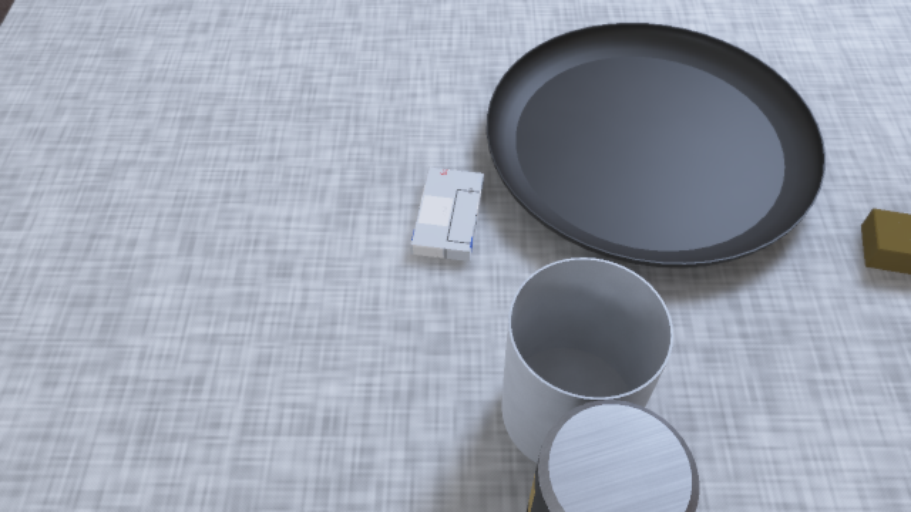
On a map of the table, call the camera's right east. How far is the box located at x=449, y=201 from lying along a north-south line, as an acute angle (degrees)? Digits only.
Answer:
9
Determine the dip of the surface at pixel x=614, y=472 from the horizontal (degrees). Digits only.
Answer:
0
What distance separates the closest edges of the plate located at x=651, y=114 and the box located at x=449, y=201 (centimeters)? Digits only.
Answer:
1
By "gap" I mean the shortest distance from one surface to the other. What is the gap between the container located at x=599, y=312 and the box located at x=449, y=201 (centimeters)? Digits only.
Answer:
8
